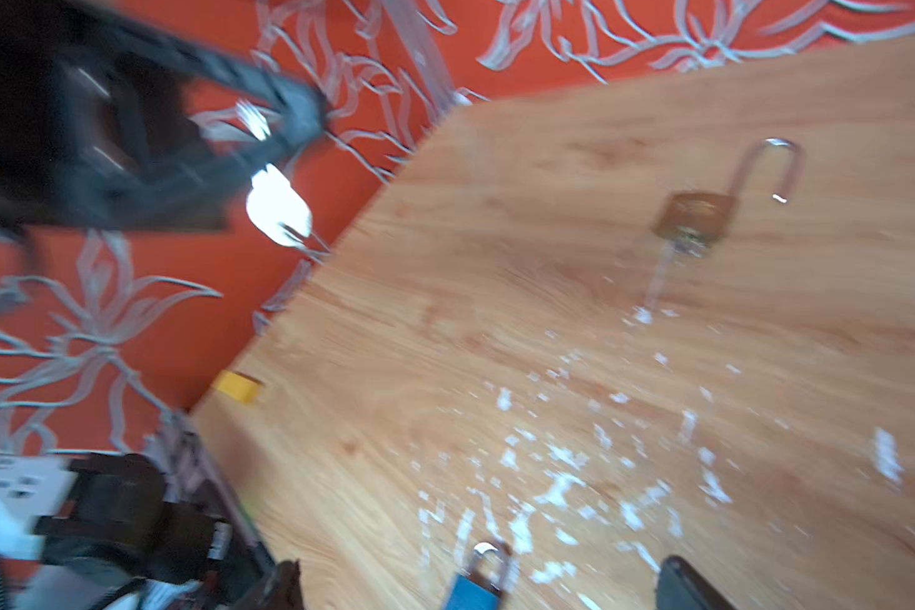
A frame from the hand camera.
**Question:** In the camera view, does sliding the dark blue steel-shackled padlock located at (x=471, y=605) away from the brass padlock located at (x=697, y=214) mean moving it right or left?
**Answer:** left

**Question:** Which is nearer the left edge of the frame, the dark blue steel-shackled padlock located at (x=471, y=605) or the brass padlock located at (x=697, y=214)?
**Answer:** the dark blue steel-shackled padlock

